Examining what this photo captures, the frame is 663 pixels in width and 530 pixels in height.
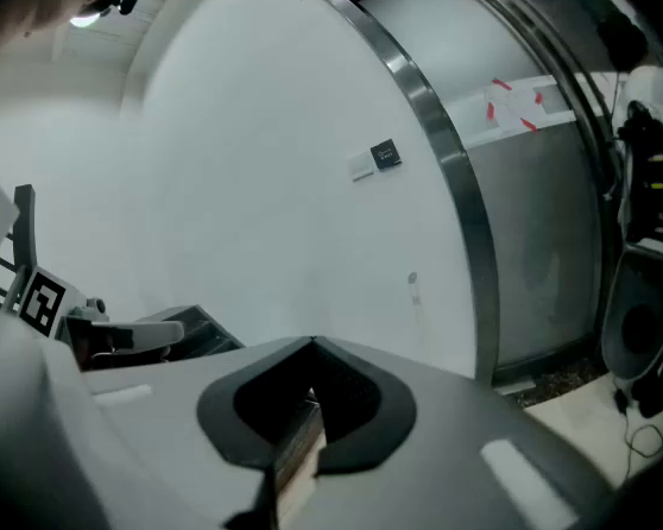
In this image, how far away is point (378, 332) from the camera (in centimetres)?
78.3

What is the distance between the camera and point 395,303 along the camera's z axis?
2.359 ft

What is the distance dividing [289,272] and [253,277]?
0.897 ft

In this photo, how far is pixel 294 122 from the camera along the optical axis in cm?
66.2

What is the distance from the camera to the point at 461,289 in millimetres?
604

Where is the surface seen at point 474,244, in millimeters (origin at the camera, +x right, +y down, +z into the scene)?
(491, -62, 530)

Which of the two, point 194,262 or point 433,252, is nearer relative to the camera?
point 433,252

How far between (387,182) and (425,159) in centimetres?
15.9

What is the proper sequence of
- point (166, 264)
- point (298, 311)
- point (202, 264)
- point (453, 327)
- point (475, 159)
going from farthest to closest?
point (166, 264), point (202, 264), point (298, 311), point (453, 327), point (475, 159)

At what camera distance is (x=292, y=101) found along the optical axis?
631mm

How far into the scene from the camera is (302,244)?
81.2cm

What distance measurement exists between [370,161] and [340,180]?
0.14 meters

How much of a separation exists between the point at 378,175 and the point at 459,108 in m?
0.40

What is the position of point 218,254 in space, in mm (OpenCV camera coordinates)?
(-776, -59, 1092)

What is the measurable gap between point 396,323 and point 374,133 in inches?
30.24

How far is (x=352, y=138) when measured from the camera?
602 mm

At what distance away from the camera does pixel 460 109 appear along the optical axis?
1.417 feet

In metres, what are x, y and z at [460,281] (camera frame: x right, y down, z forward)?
(0.478, 0.066, 0.598)

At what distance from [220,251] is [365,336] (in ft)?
3.37

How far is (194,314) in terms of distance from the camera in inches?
56.18

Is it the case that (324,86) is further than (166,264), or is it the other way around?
(166,264)

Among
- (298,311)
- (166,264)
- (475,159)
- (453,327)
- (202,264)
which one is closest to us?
(475,159)

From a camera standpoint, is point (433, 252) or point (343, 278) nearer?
point (433, 252)
